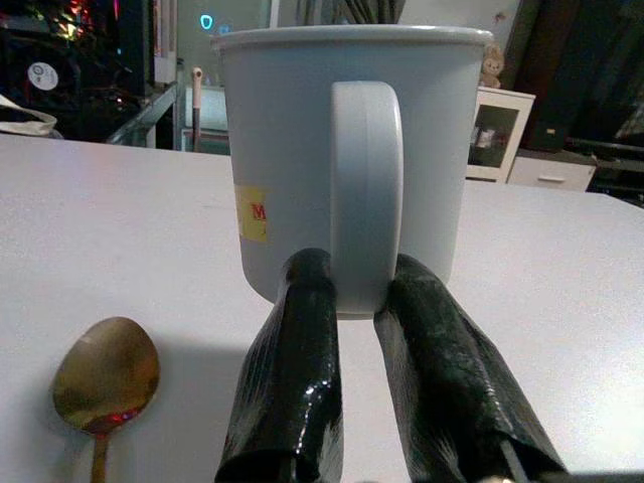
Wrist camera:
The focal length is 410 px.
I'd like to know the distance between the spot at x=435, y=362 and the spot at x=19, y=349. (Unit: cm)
Close to 21.3 cm.
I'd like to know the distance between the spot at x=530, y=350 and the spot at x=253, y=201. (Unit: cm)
Close to 21.5 cm.
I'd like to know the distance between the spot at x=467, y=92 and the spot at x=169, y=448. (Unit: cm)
Close to 16.7 cm.
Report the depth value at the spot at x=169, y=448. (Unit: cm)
Depth: 16.2 cm.
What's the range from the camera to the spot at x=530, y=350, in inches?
I'd say 10.1 in.
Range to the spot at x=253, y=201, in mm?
Close to 130 mm.
